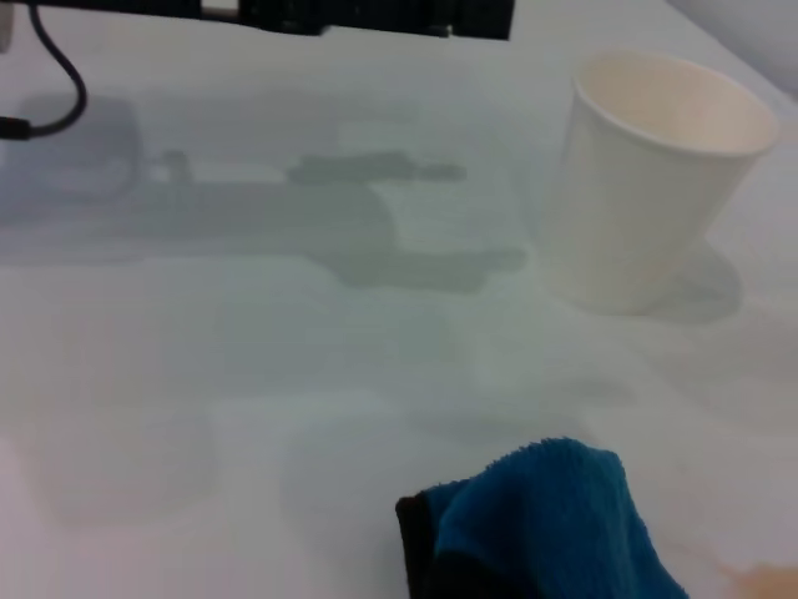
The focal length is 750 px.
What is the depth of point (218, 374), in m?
0.25
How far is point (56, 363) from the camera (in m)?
0.24
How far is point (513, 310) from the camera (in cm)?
29.7
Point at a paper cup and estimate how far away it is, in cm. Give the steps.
Pixel: (602, 219)
Endpoints: (547, 280), (705, 68)
Size in pixels = √((705 - 547)² + (280 - 68)²) = 264 px
Physical size ≈ 9.7 cm
Distance from the camera = focal length · physical size / size in pixels = 750 · 9.7 / 264 = 27.6 cm
